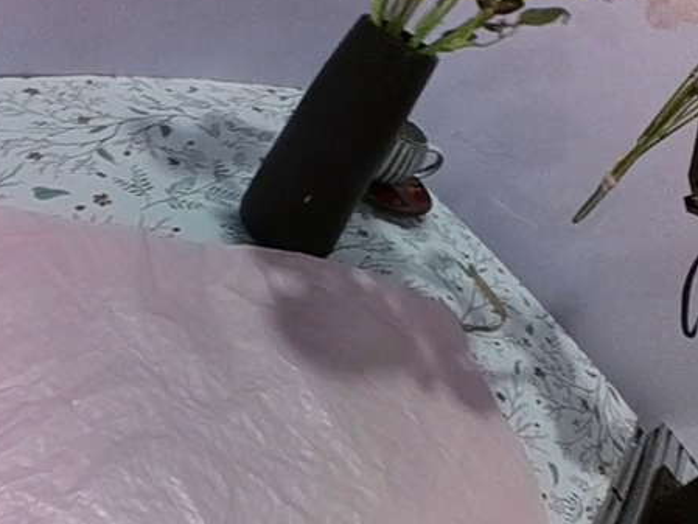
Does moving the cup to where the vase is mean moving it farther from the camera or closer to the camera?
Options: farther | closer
closer
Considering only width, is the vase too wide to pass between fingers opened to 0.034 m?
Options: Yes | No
Yes
